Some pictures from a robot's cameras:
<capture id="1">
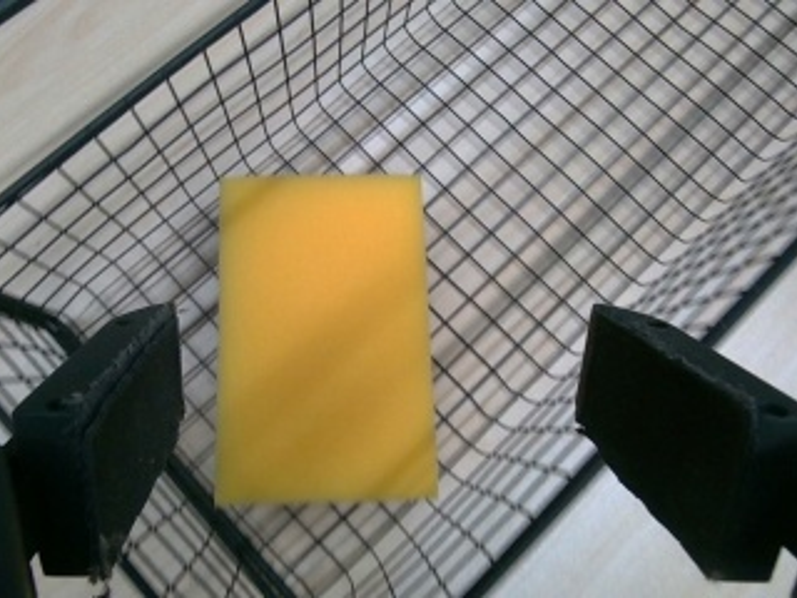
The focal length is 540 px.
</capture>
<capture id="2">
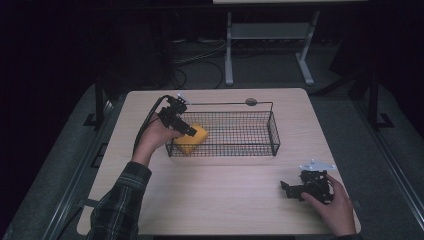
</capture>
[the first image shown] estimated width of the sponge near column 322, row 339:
0.067m
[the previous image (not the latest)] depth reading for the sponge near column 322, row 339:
0.173m
